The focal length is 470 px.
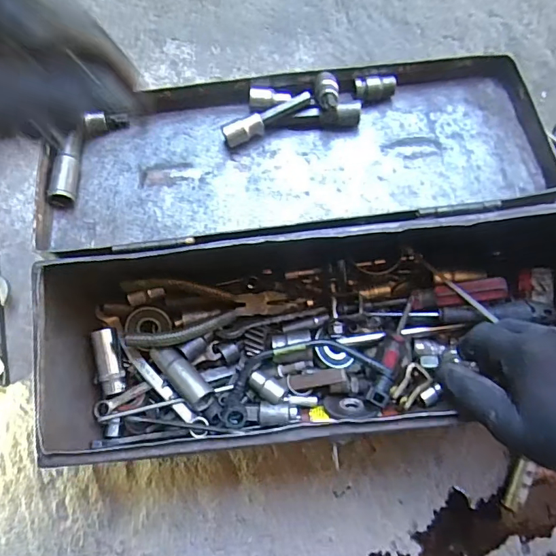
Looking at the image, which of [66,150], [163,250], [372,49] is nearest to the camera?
[163,250]

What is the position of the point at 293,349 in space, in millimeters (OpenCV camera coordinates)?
(14, 67, 443)

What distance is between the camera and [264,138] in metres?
0.44

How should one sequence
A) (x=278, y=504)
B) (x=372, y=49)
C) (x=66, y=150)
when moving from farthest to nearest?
(x=372, y=49)
(x=278, y=504)
(x=66, y=150)

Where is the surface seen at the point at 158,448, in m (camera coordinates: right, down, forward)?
(-0.087, 0.124, 0.339)

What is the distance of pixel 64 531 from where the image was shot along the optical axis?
470mm

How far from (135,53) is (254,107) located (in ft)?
0.77

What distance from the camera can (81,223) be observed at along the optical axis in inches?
16.29

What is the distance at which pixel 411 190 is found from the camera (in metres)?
0.42

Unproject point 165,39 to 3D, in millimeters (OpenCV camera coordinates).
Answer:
(-139, -294, 579)

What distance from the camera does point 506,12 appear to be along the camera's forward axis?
0.58 m

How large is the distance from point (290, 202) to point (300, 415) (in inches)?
8.12

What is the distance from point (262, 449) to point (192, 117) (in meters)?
0.34

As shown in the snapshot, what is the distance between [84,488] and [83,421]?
91mm

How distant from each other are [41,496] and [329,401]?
1.019ft

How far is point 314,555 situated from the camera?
1.516 feet

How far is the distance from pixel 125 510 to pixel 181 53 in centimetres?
52.2

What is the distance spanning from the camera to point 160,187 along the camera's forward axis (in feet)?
1.39

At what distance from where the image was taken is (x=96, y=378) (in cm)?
46.3

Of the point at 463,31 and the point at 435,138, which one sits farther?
the point at 463,31

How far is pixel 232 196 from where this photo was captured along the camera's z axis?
1.373 ft

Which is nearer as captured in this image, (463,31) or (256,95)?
(256,95)

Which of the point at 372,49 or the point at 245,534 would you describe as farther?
the point at 372,49
